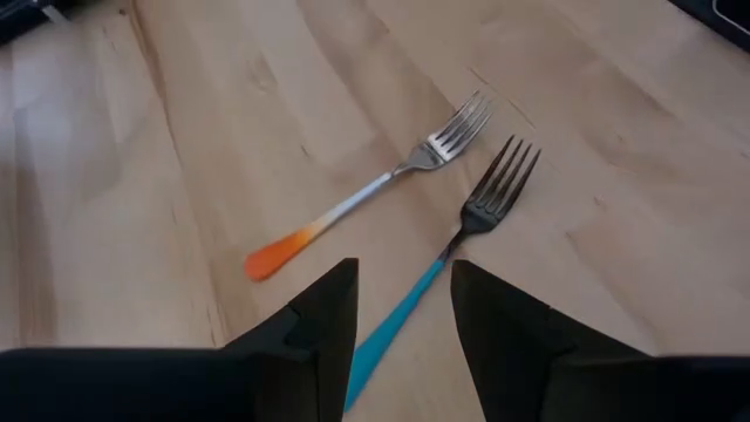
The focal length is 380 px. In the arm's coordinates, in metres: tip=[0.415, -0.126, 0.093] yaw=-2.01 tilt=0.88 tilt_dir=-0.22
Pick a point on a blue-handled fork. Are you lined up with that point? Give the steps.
Blue-handled fork: pixel (413, 299)
Spot straight below the gripper: (446, 339)
Offset right in the image: about -0.015 m
Offset up in the image: about 0.021 m
Image right, in the arm's axes = (cos(yaw), sin(yaw)) = (cos(-2.01), sin(-2.01)) = (-0.425, -0.905)
Image up, in the arm's axes = (-sin(yaw), cos(yaw)) = (0.905, -0.425)
Move = offset right * image right + offset up * image up = -0.015 * (-0.425, -0.905) + 0.021 * (0.905, -0.425) = (0.025, 0.005) m
Target = tip + move = (0.415, -0.126) + (0.025, 0.005) = (0.440, -0.121) m
Distance to move = sqrt(0.025^2 + 0.005^2) = 0.025 m
Lined up (within 0.02 m)? 0.025 >= 0.02, so no
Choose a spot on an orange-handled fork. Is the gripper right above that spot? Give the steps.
Orange-handled fork: pixel (342, 210)
Spot straight below the gripper: (446, 339)
Offset right in the image: about -0.053 m
Offset up in the image: about 0.076 m
Image right, in the arm's axes = (cos(yaw), sin(yaw)) = (cos(-2.01), sin(-2.01)) = (-0.425, -0.905)
Image up, in the arm's axes = (-sin(yaw), cos(yaw)) = (0.905, -0.425)
Move = offset right * image right + offset up * image up = -0.053 * (-0.425, -0.905) + 0.076 * (0.905, -0.425) = (0.091, 0.016) m
Target = tip + move = (0.415, -0.126) + (0.091, 0.016) = (0.506, -0.110) m
Distance to move = sqrt(0.091^2 + 0.016^2) = 0.092 m
Lined up (within 0.02 m)? 0.092 >= 0.02, so no
